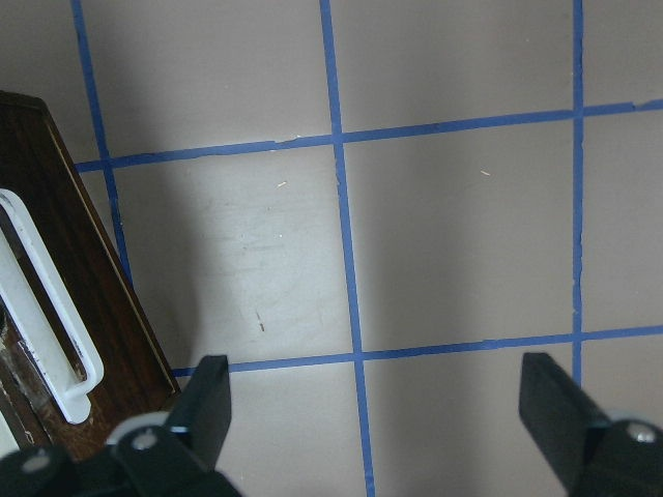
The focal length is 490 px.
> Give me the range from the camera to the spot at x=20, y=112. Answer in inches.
It's roughly 17.2 in from the lens.
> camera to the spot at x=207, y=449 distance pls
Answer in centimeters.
I'd estimate 12.0 cm.
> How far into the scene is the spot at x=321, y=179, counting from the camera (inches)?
19.3 in or so.
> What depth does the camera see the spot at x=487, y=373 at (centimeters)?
Maybe 53.1 cm.
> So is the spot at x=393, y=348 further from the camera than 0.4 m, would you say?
yes
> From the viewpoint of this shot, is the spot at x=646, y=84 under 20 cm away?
no
